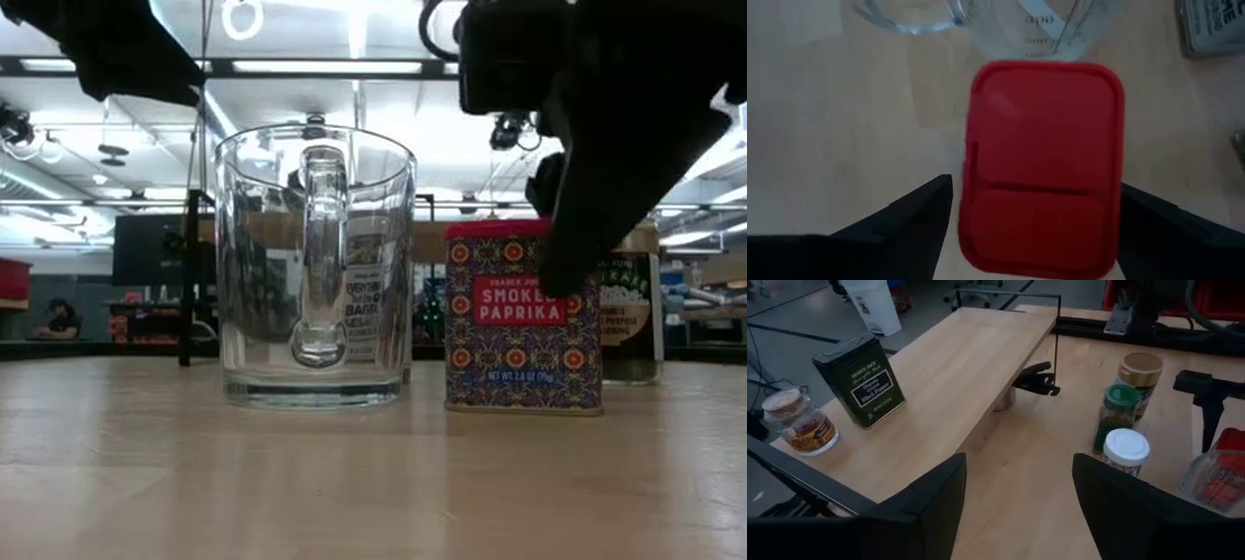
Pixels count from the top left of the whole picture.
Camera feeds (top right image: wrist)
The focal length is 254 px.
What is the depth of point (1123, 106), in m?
0.076
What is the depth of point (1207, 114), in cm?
14.9
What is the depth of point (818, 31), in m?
0.177
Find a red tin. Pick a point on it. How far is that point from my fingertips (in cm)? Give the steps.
Where the fingertips would meet: pixel (1023, 184), depth ≈ 10.9 cm
Red tin: pixel (1042, 168), depth ≈ 7.5 cm
Forward = object depth − fingertip depth = 7.5 − 10.9 = -3.4 cm
Right of the fingertips ≈ 0.3 cm
Down from the fingertips ≈ -1.1 cm
Straight-line distance = √(forward² + right² + down²) = √((-3.4)² + 0.3² + (-1.1)²) = 3.6 cm
